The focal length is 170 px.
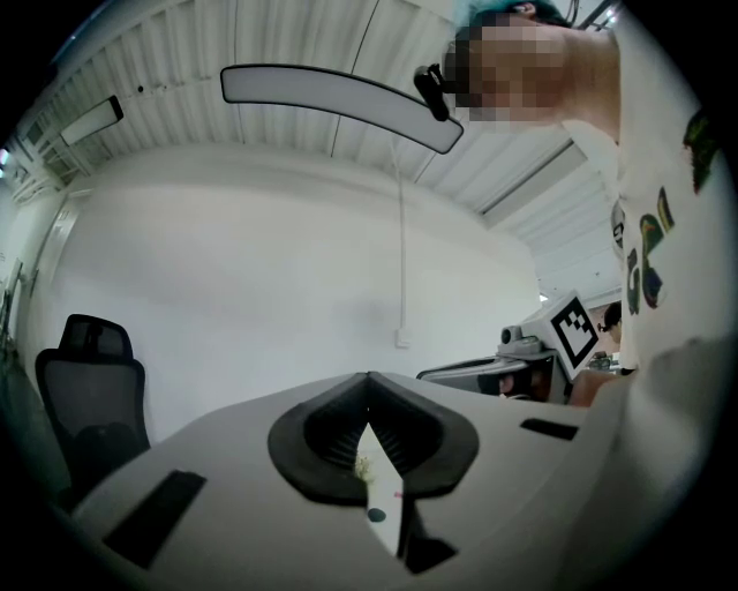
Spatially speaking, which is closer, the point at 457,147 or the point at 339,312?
the point at 339,312

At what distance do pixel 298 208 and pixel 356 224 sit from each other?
1.014 feet

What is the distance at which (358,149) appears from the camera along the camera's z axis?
1017mm

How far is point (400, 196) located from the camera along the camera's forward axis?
39.91 inches

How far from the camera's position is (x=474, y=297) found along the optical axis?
1017mm

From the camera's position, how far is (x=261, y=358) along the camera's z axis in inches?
23.37

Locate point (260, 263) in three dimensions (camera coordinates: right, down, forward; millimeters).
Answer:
(-460, -126, 676)

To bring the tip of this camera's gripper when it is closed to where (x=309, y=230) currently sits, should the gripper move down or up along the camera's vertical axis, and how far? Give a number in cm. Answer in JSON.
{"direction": "up", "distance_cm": 35.2}

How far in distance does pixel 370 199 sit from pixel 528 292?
167.7 centimetres

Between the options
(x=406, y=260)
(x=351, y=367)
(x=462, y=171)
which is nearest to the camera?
(x=351, y=367)

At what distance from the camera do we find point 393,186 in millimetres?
1020

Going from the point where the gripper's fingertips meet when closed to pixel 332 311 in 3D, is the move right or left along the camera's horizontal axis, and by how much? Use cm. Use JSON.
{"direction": "left", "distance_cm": 15.3}

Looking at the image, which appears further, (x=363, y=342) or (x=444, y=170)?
(x=444, y=170)

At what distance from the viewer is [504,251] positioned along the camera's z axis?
1.30 metres

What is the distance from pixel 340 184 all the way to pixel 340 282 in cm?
59.2

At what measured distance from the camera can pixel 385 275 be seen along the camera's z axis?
0.84 metres

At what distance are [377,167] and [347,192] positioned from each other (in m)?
0.36

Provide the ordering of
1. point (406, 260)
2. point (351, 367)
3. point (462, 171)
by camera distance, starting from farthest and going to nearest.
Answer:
point (462, 171), point (406, 260), point (351, 367)

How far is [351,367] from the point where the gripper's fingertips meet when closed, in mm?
636

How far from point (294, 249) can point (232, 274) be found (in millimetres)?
291

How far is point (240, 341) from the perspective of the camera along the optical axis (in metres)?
0.58

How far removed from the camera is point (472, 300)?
1002mm

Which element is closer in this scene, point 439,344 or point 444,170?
point 439,344

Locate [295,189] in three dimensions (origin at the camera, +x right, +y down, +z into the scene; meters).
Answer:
(-0.376, -0.547, 0.806)

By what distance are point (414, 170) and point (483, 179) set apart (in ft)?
2.10

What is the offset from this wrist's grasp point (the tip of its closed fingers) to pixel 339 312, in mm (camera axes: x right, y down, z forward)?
(-125, 29, 623)

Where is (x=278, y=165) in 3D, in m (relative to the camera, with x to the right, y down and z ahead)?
(-0.509, -0.735, 0.808)
